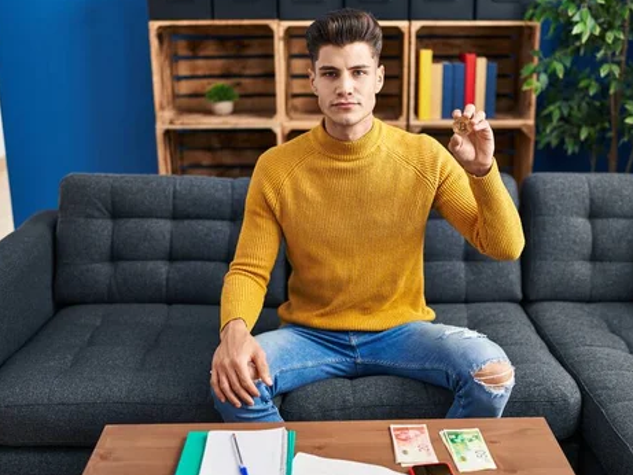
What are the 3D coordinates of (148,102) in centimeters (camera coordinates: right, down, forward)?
(-79, -64, 350)

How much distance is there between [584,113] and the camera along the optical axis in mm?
2913

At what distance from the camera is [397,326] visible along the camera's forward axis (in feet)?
5.66

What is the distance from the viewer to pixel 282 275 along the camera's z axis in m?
2.12

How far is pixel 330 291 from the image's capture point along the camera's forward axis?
1.73 meters

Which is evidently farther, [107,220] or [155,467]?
[107,220]

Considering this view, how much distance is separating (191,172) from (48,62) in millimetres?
816

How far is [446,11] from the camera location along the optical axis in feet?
9.61

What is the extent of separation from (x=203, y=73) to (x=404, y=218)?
197 cm

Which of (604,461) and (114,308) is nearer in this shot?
(604,461)

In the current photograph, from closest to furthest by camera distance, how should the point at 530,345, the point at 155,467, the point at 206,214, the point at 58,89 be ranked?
the point at 155,467 → the point at 530,345 → the point at 206,214 → the point at 58,89

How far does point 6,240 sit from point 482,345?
4.24 feet

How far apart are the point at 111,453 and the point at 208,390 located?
0.38m

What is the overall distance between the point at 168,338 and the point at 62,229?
1.68 ft

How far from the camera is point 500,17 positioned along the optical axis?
2.93m

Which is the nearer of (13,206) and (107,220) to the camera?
(107,220)

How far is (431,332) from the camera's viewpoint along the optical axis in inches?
66.0

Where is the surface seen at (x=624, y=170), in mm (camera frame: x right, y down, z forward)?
(1424, -308, 3351)

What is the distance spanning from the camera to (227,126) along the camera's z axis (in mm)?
3096

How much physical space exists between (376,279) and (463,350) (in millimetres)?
267

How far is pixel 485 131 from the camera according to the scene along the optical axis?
147 cm

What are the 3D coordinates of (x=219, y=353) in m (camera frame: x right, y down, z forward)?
(-0.20, 0.23, 1.49)

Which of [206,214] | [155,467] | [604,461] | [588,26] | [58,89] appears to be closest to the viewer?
[155,467]
